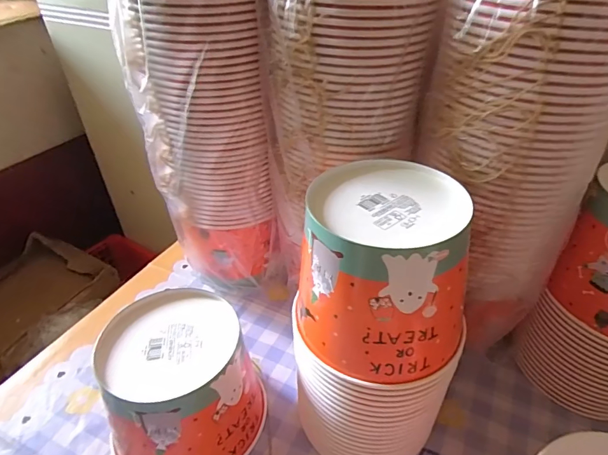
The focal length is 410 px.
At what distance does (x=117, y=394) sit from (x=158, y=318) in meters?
0.09

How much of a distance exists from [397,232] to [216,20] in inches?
11.44

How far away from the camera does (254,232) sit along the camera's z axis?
56.5cm

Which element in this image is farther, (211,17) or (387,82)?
(211,17)

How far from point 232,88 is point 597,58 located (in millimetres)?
333

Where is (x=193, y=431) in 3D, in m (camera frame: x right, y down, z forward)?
(-0.098, 0.184, 0.387)

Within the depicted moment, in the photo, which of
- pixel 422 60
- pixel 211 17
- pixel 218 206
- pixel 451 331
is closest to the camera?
pixel 451 331

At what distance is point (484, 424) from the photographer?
1.542ft

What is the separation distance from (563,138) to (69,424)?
0.57 m

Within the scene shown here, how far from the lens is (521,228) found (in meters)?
0.38

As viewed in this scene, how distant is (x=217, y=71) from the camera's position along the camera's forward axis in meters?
0.43

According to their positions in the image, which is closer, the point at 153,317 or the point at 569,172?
the point at 569,172

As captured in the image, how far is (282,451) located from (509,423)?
0.26 meters

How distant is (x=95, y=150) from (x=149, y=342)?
0.78 m

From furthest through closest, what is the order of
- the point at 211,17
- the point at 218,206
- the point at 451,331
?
the point at 218,206 > the point at 211,17 > the point at 451,331

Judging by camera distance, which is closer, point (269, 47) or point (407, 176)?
point (407, 176)

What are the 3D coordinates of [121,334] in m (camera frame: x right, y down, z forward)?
(-0.178, 0.104, 0.424)

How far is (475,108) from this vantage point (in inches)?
13.19

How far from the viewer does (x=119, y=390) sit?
371 mm

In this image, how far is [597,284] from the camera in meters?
0.40

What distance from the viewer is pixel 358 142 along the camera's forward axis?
39.7 centimetres

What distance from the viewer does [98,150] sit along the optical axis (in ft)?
3.44

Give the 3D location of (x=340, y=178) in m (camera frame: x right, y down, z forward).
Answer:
(0.034, -0.044, 0.370)
